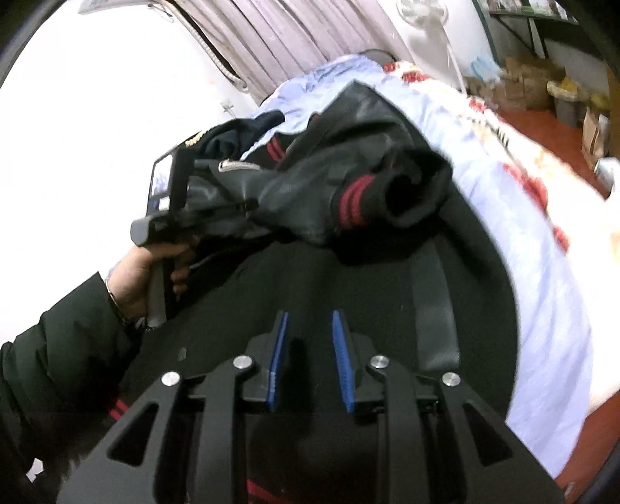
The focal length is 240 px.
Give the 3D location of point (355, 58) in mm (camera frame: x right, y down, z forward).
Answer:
(260, -1241, 1070)

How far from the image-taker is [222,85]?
128.5 centimetres

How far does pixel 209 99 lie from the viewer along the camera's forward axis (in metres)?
1.183

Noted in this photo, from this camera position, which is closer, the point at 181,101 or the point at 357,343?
the point at 357,343

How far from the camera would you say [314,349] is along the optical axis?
5.48 inches

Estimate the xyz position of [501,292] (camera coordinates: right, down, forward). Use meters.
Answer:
(0.103, 0.018, 0.099)

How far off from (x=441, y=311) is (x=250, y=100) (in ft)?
6.543

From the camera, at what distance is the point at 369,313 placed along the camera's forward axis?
5.61 inches

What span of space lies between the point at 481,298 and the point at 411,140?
249 mm

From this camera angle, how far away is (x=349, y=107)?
0.321 metres

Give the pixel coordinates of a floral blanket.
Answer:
(522, 163)

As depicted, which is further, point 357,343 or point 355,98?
point 355,98

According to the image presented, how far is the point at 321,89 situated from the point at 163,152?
0.844m

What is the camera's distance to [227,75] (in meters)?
1.321

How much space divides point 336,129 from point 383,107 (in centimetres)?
8.3

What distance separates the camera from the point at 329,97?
80.3 cm

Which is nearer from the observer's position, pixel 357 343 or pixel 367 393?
pixel 367 393

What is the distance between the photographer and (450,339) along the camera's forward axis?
0.103 meters
